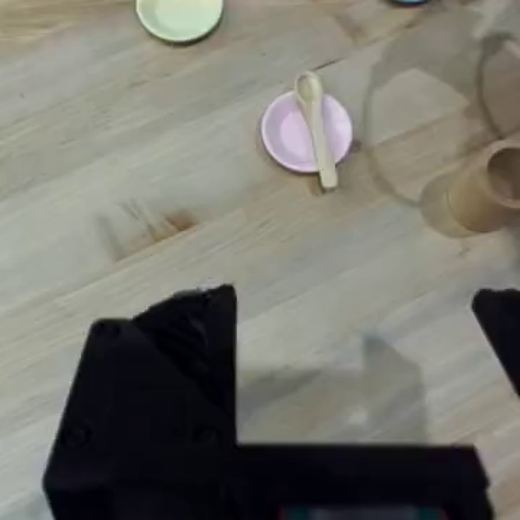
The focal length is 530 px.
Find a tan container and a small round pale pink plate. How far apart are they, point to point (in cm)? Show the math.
Tan container: at (500, 187), depth ≈ 44.2 cm
Small round pale pink plate: at (286, 132), depth ≈ 46.7 cm
Gap across the image ≈ 18.5 cm
Depth gap = 46.7 - 44.2 = 2.5 cm
Straight-line distance = √(gap across the image² + depth gap²) = √(18.5² + 2.5²) = 18.7 cm
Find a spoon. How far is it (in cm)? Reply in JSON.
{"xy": [308, 87], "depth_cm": 46.4}
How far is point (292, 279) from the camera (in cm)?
43.8
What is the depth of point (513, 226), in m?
0.455
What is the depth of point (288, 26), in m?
0.499
